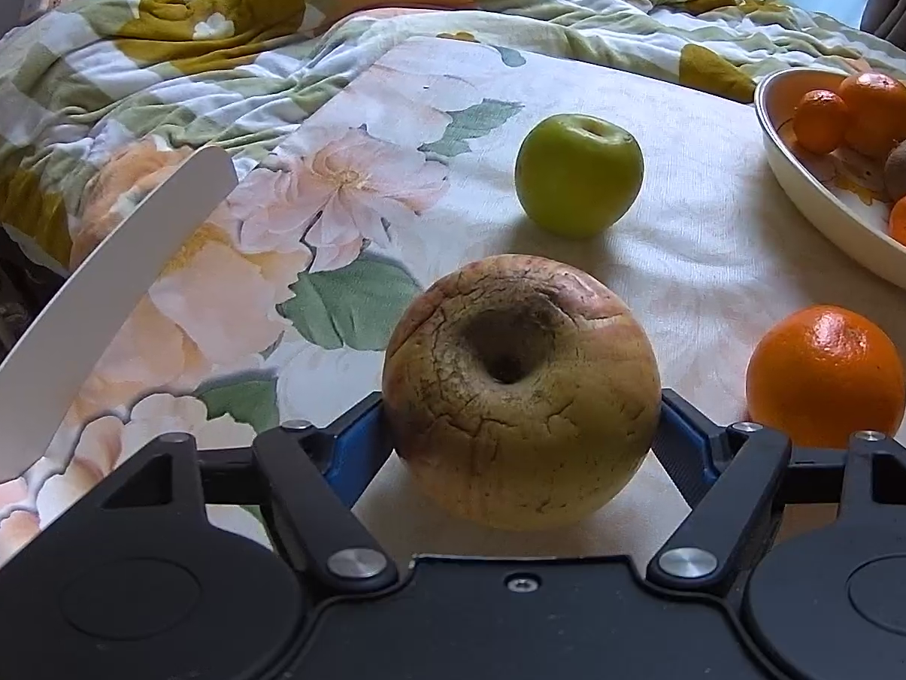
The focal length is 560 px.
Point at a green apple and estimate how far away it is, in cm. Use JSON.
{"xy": [579, 168], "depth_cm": 20.8}
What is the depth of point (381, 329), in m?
0.198
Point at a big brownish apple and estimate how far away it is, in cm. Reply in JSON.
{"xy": [520, 385], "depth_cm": 12.0}
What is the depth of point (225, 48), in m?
0.741
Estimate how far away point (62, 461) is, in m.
0.141
